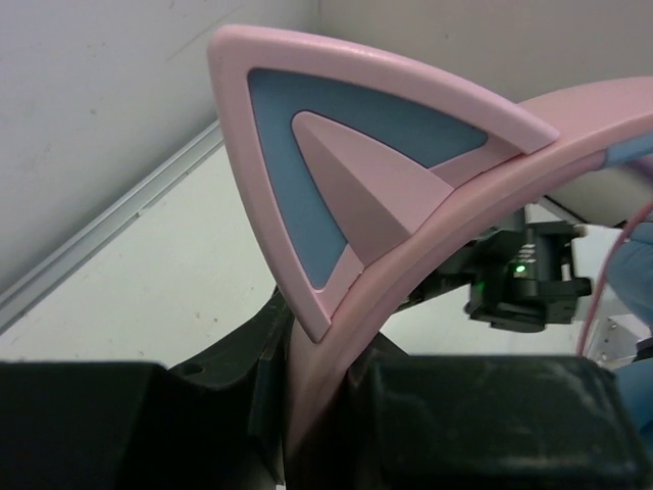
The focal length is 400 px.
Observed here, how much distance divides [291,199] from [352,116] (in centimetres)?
1.6

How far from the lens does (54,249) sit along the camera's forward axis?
0.616 metres

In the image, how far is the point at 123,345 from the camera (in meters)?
0.546

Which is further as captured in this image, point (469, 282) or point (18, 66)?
point (18, 66)

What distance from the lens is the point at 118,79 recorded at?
0.541 metres

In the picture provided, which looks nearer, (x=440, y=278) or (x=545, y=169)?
(x=545, y=169)

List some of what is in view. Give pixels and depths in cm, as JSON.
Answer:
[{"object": "pink headband", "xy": [571, 132], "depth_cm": 6.1}]

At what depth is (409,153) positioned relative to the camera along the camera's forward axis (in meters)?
0.062

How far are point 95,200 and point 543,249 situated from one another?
633mm

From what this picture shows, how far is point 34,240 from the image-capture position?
57.9cm

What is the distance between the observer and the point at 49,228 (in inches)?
23.21

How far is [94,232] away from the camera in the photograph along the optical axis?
624 mm

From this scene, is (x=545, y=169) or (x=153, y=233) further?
(x=153, y=233)

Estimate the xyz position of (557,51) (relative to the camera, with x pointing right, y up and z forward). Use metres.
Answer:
(0.362, 0.303, 0.607)

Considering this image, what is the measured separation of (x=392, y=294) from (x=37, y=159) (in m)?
0.600

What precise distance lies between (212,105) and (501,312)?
2.073 feet

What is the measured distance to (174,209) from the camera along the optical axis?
64.6 cm

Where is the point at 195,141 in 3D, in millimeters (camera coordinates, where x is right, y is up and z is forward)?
(-233, 191, 719)
